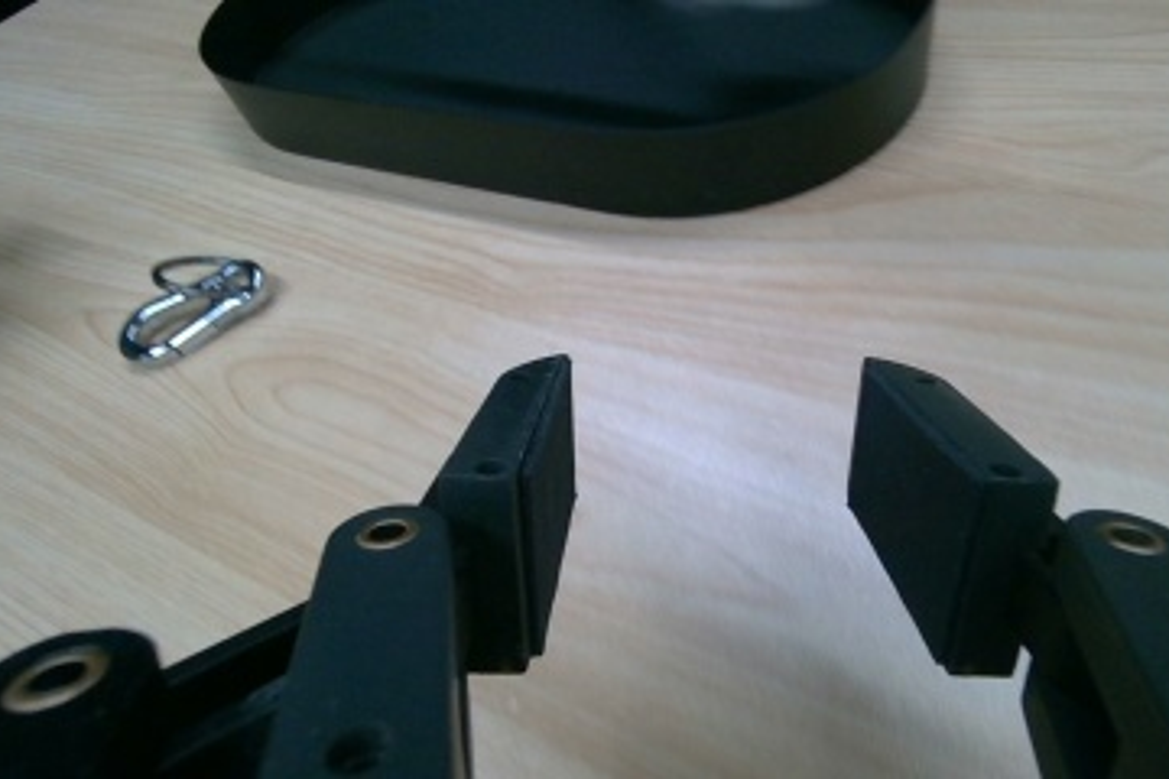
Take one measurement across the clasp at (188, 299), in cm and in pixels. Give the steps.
Real size ~ 4.6 cm
Endpoints: (119, 341), (252, 261)
Apparent size = sqrt((252 - 119)**2 + (341 - 261)**2) = 155 px
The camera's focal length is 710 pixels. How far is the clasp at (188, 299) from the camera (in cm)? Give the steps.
Distance from the camera = focal length * real size / apparent size = 710 * 4.6 / 155 = 21.1 cm
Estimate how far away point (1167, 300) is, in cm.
16.5
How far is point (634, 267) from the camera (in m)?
0.203
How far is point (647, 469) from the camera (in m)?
0.163
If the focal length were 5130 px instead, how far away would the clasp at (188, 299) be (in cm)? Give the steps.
Distance from the camera = focal length * real size / apparent size = 5130 * 4.6 / 155 = 152.2 cm
